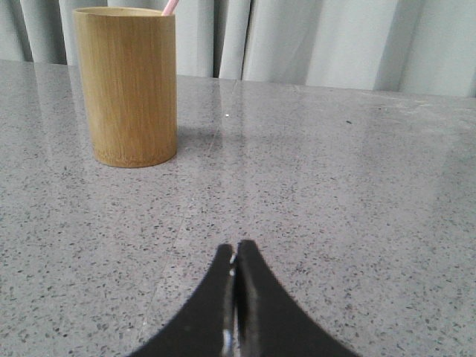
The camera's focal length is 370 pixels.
In the tool frame, the up-or-down offset from the tool line to the bamboo holder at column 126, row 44 is 2.4 inches up.
Lining my fingers up with the bamboo holder takes a sideways move of 3.4 inches to the left.
